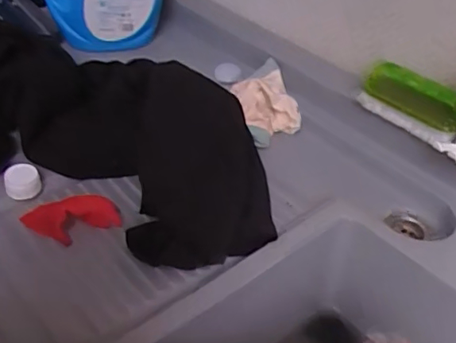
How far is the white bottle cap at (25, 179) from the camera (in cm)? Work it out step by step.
Edges: (3, 182), (42, 182)
Physical span ≈ 4.6 cm
Span in the image = 42 - 3 = 39 px
Focal length ≈ 550 px
Depth = focal length · physical span / span in the image = 550 · 4.6 / 39 = 64.9 cm
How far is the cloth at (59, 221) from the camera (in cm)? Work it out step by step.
Edges: (31, 230), (114, 203)
Physical span ≈ 9.9 cm
Span in the image = √((114 - 31)² + (230 - 203)²) = 87 px
Depth = focal length · physical span / span in the image = 550 · 9.9 / 87 = 62.6 cm
